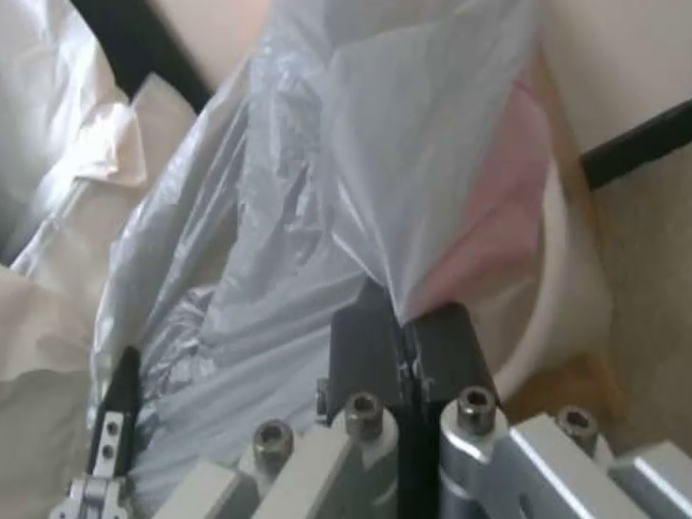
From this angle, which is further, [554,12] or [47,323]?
[554,12]

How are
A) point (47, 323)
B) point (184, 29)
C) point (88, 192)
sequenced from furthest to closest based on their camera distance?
point (184, 29) → point (88, 192) → point (47, 323)

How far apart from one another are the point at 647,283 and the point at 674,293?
1.40 inches

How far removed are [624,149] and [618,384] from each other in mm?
302

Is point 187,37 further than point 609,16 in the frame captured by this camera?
Yes

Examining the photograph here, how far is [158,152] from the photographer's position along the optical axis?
66.8 centimetres

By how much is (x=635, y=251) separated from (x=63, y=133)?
0.808 meters

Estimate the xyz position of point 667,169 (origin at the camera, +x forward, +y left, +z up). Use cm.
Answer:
(67.3, -47.8, 10.0)

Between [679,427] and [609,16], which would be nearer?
[679,427]

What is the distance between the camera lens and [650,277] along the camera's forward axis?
60.8 cm

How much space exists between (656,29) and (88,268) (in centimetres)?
76.2

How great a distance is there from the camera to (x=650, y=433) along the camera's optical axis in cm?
50.5

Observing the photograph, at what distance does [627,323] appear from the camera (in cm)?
59.4

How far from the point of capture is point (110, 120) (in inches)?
24.31

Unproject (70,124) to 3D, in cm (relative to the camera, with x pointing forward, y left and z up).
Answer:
(63.5, 37.9, 13.9)

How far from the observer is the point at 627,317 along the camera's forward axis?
23.59 inches

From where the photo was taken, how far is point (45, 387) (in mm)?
421

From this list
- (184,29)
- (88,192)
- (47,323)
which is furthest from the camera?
(184,29)

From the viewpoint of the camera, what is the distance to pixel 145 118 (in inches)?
26.33

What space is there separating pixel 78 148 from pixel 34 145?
0.225 feet

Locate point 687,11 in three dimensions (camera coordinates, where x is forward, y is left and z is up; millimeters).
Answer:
(587, -440, 239)

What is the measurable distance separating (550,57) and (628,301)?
27.8 centimetres

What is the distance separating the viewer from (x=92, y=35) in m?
0.656
